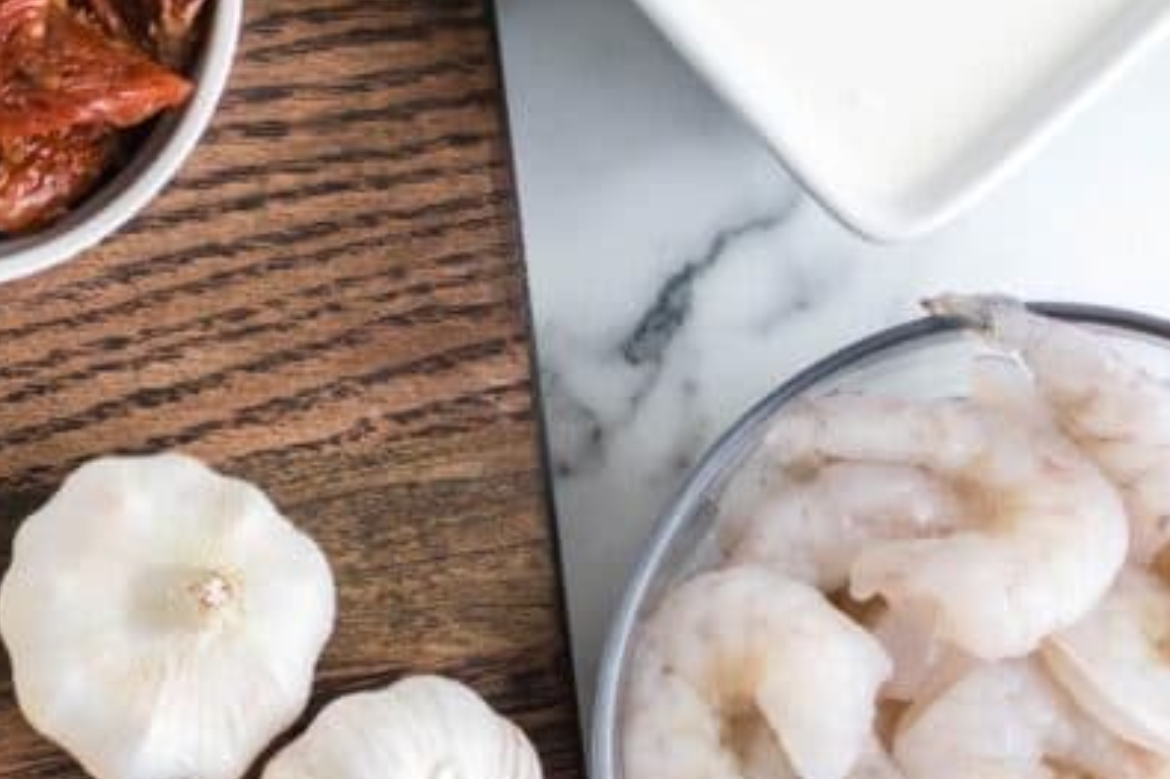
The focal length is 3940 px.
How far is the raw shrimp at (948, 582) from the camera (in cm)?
63.6
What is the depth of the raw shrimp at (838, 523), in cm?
65.3
